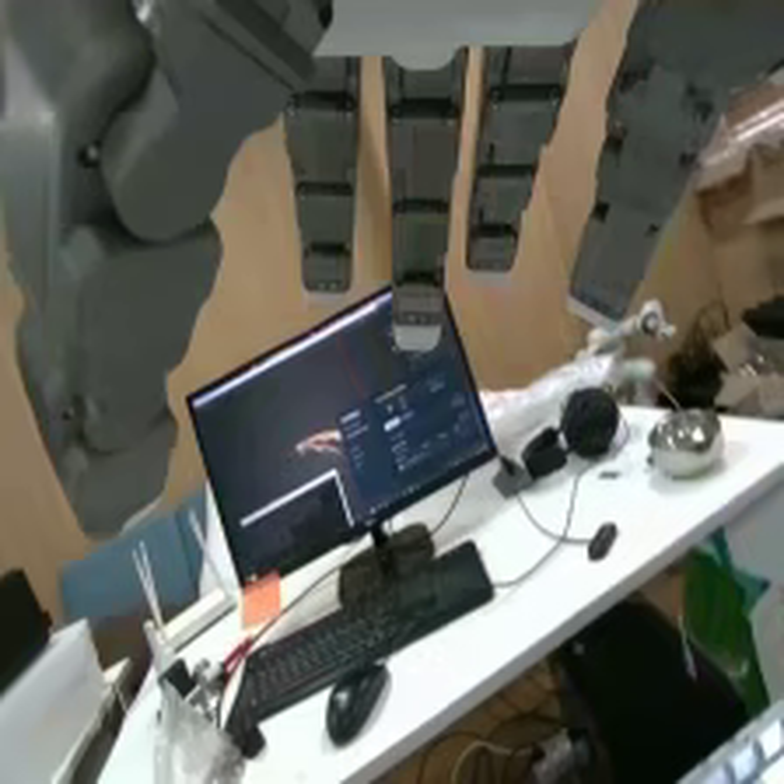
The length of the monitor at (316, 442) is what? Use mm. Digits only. 538
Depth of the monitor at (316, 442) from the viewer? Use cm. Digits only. 95.8
